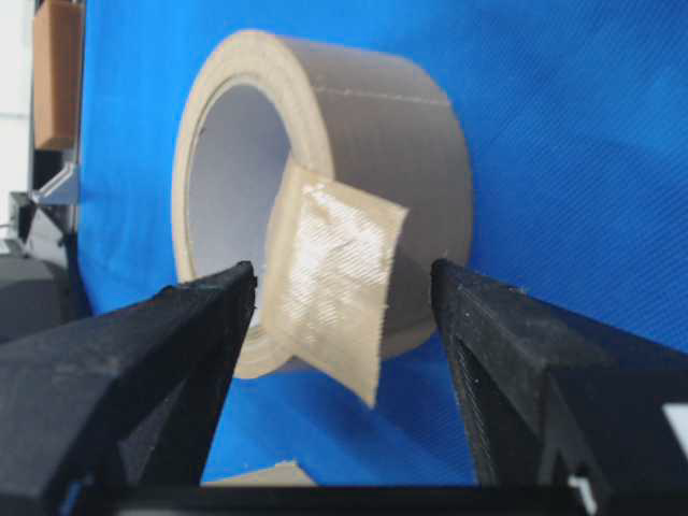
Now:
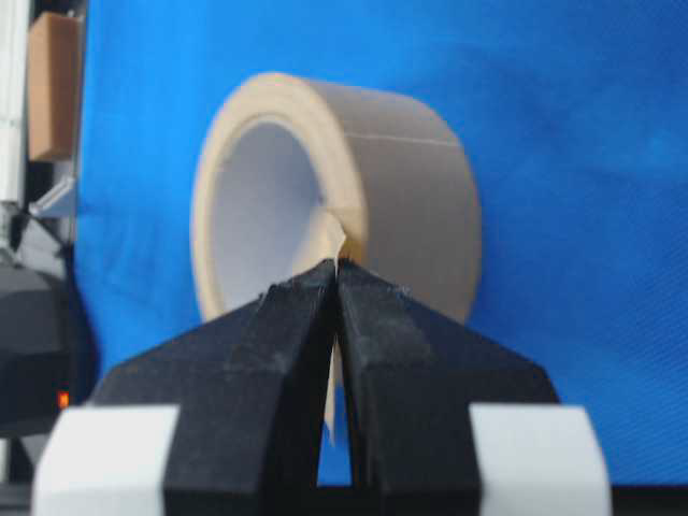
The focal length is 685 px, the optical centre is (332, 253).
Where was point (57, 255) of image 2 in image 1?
[60, 243]
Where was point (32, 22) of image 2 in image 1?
[37, 8]
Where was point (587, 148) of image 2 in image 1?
[584, 98]
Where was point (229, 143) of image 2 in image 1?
[206, 110]
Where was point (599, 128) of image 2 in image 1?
[596, 74]
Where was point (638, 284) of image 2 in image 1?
[640, 247]
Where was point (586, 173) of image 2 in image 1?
[583, 126]
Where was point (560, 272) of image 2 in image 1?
[556, 238]
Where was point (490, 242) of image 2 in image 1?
[482, 208]
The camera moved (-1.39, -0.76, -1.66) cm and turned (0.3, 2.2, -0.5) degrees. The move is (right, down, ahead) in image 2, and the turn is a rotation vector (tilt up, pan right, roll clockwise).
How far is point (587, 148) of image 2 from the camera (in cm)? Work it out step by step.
In image 1: (584, 98)
Lens distortion: small
Corrected for the turn = (584, 98) rotated by (-0.3, -2.2, 0.5) degrees = (556, 106)
Parallax in y = 106 - 148 = -42 px
Pixels from centre = 106 - 253 = -147 px
Depth = (focal length * move down - pixels from centre * move ahead) / parallax = (685 * (-0.76) - (-147) * (-1.66)) / (-42) = (-520.6 - 244.02) / (-42) = -764.62 / (-42) = 18.2 cm
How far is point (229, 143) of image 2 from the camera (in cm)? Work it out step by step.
In image 1: (206, 110)
Lens distortion: small
Corrected for the turn = (206, 110) rotated by (-0.3, -2.2, 0.5) degrees = (180, 111)
Parallax in x = 180 - 229 = -49 px
Pixels from centre = 180 - 332 = -152 px
Depth = (focal length * move right - pixels from centre * move ahead) / parallax = (685 * (-1.39) - (-152) * (-1.66)) / (-49) = (-952.15 - 252.32) / (-49) = -1204.47 / (-49) = 24.6 cm
